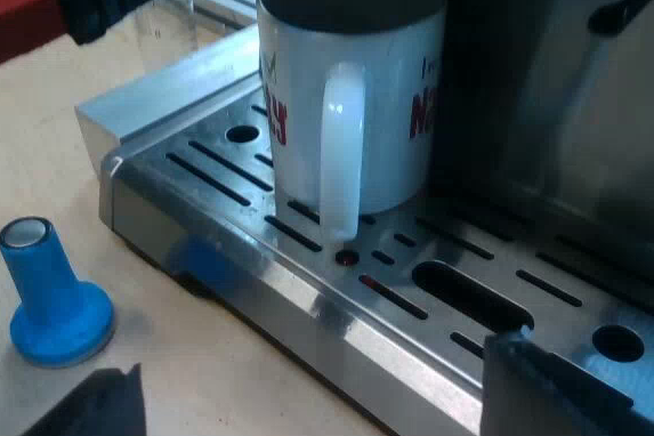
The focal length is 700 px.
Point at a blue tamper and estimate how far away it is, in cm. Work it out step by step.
Location: (62, 325)
Opposite edges: (47, 220), (67, 365)
Size in pixels = sqrt((67 - 47)^2 + (365 - 220)^2) = 146 px
Physical size: about 7.3 cm
Depth = focal length * physical size / size in pixels = 700 * 7.3 / 146 = 35.0 cm
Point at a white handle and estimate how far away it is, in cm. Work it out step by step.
Location: (342, 113)
Opposite edges: (337, 241), (345, 62)
Size in pixels = sqrt((345 - 337)^2 + (241 - 62)^2) = 179 px
Physical size: about 7.3 cm
Depth = focal length * physical size / size in pixels = 700 * 7.3 / 179 = 28.5 cm
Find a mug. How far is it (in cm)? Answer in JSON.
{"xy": [350, 37], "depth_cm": 27.0}
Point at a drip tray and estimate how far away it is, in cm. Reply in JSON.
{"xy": [392, 313], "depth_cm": 29.2}
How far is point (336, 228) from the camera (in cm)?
28.8
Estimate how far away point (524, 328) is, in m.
0.286
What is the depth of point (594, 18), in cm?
21.3
